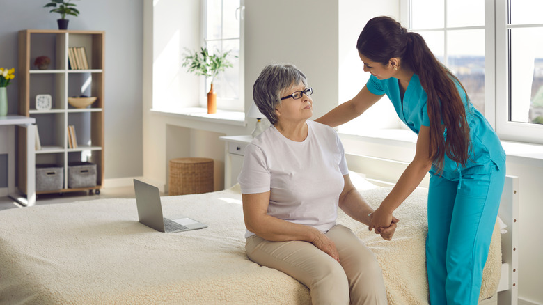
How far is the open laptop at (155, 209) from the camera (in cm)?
227.3
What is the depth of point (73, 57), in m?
5.129
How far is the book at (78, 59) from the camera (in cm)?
516.4
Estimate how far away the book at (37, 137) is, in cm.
503.1
